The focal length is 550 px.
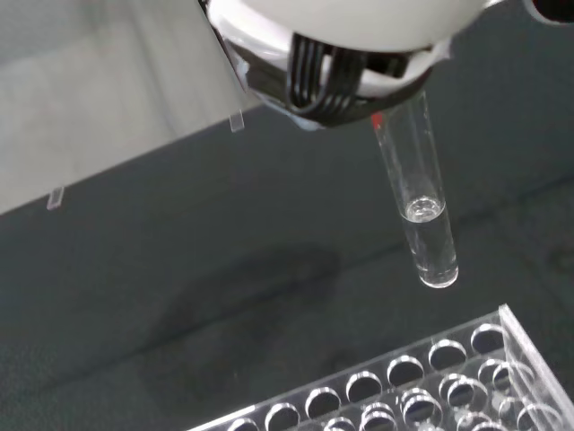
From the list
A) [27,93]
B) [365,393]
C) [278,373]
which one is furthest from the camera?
[27,93]

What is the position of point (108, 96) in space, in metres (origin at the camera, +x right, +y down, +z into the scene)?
(-0.399, -0.265, 1.220)

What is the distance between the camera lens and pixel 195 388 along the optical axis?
0.425 metres

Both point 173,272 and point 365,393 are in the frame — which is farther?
point 173,272

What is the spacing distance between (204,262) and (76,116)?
841mm

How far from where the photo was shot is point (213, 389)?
418mm

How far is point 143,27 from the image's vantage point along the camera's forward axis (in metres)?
1.164

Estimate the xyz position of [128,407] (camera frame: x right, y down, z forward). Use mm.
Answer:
(-126, 150, 433)

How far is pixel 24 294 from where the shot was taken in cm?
58.8

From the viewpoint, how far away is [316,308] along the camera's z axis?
44.1cm

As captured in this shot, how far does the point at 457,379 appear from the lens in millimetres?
301

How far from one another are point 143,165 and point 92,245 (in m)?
0.140

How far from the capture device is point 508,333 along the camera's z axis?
293 mm

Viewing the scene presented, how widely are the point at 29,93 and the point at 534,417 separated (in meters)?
1.171

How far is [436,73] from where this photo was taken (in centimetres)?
63.5

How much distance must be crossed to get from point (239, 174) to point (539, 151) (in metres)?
0.306

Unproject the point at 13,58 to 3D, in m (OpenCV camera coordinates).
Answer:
(-0.562, -0.321, 1.124)

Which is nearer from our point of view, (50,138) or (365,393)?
(365,393)

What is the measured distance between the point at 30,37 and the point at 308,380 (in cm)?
101.3

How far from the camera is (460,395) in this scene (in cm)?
30.1

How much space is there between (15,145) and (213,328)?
0.968m

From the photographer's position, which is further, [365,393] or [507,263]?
[507,263]

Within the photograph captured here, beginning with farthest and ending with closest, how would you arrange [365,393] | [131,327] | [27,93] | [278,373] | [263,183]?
[27,93], [263,183], [131,327], [278,373], [365,393]
